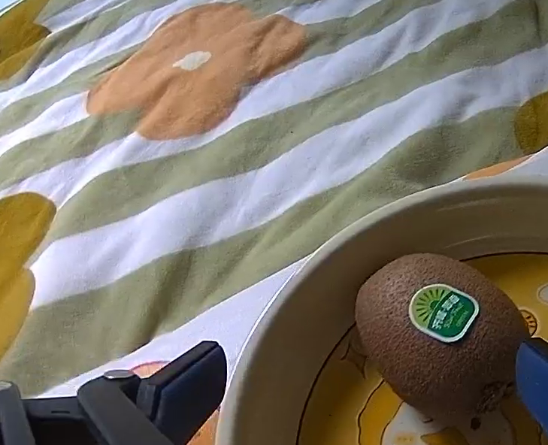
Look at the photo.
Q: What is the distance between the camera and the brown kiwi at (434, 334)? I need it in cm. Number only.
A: 16.2
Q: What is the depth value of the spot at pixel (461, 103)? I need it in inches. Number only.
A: 20.9
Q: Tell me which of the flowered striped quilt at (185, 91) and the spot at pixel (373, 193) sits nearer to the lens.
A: spot at pixel (373, 193)
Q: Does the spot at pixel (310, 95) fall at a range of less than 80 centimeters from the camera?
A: yes
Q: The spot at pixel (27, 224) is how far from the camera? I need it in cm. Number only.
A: 57.9
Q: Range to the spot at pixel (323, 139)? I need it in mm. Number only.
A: 560
